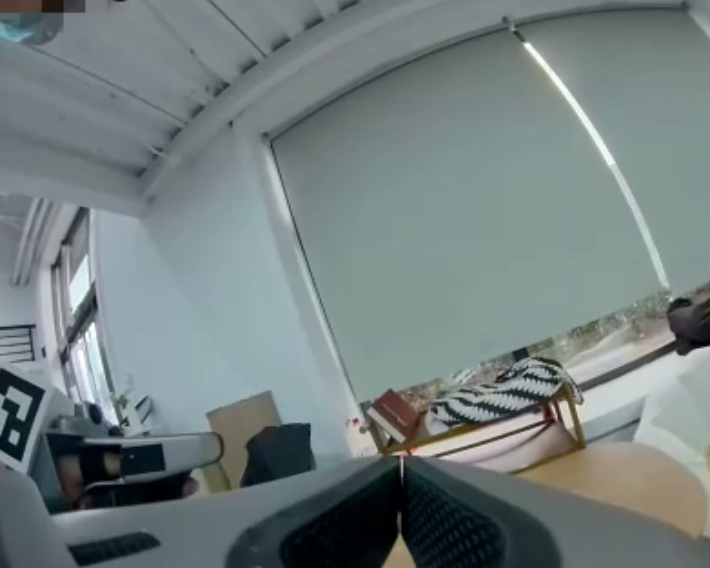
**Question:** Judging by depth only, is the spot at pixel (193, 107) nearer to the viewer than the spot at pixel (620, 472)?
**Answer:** No

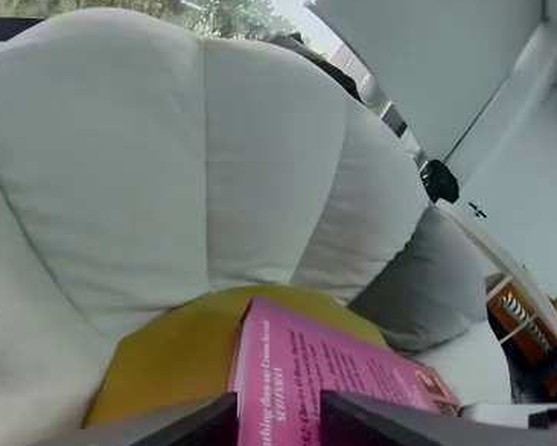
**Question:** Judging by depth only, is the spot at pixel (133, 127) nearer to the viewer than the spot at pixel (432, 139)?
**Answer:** Yes

